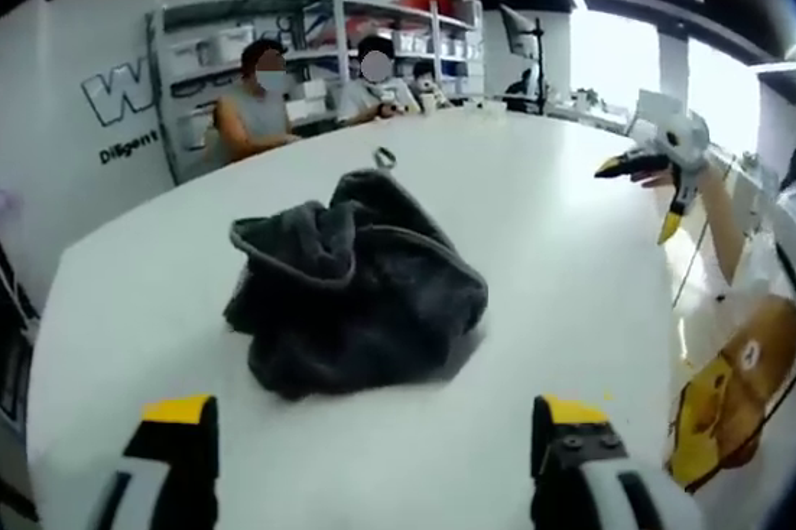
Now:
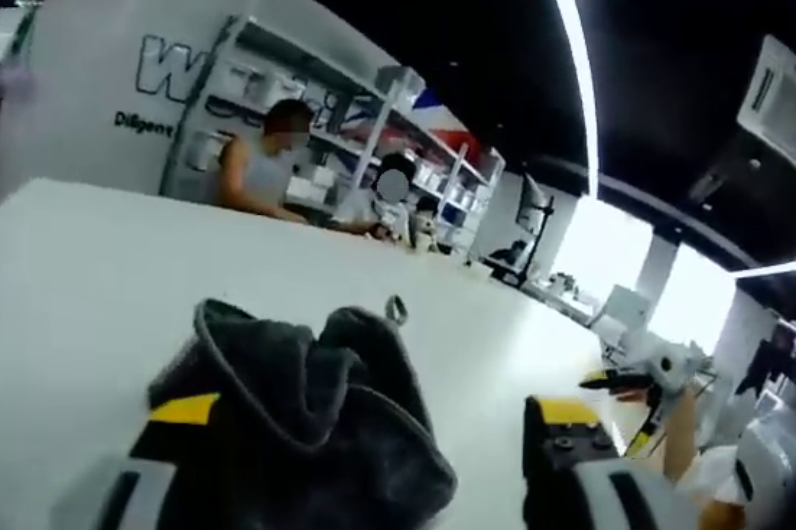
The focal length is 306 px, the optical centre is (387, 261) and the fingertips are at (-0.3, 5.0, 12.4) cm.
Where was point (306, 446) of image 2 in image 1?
[338, 282]
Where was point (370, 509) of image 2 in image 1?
[410, 331]
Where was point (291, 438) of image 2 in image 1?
[323, 280]
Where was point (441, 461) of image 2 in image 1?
[466, 269]
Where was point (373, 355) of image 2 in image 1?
[376, 201]
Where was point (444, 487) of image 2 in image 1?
[472, 289]
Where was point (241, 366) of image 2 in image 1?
[274, 248]
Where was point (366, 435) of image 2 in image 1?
[387, 265]
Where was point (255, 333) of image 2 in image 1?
[277, 224]
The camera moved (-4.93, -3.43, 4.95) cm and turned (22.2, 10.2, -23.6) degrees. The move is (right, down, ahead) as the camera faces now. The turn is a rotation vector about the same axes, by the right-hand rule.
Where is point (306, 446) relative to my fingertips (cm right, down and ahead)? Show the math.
Match in image 1: (338, 282)
Lens distortion: too large to triangulate
Depth by eye: about 14.9 cm
Right of the camera: about -4.7 cm
Down from the camera: about 10.8 cm
From the fingertips = (right, down, depth) - fingertips = (-4.7, 10.8, 14.9) - (-0.3, 5.0, 12.4) = (-4.4, 5.8, 2.5) cm
Between the fingers? no
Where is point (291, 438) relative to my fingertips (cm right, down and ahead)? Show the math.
Match in image 1: (323, 280)
Lens distortion: too large to triangulate
Depth by eye: about 14.7 cm
Right of the camera: about -5.5 cm
Down from the camera: about 10.1 cm
From the fingertips = (right, down, depth) - fingertips = (-5.5, 10.1, 14.7) - (-0.3, 5.0, 12.4) = (-5.2, 5.1, 2.3) cm
Between the fingers? no
